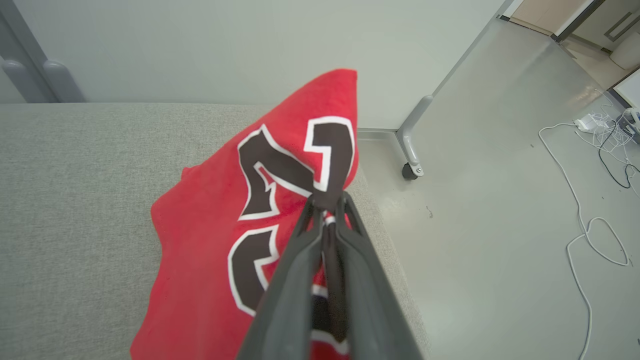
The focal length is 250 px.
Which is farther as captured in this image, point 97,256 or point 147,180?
point 147,180

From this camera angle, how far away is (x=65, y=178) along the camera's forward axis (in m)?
0.229

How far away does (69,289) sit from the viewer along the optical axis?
18.8 cm

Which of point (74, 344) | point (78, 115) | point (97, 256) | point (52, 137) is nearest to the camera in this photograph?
point (74, 344)

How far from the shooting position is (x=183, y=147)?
28.9 centimetres

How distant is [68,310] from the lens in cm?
18.1

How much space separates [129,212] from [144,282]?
0.070 metres

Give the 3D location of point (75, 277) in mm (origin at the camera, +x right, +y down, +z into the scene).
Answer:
(-200, 81, 193)

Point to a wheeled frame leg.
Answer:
(413, 169)

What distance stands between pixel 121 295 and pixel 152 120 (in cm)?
19.9

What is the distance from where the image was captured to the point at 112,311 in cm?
19.1

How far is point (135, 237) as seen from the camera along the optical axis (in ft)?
0.731

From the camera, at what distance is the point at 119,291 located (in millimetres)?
199

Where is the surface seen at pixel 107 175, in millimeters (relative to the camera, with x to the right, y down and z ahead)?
(-214, -4, 243)

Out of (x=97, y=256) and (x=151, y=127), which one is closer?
(x=97, y=256)

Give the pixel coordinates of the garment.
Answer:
[210,235]

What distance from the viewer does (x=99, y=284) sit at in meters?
0.197

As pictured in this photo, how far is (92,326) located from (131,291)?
3.4 cm

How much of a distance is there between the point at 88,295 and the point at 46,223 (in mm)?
78
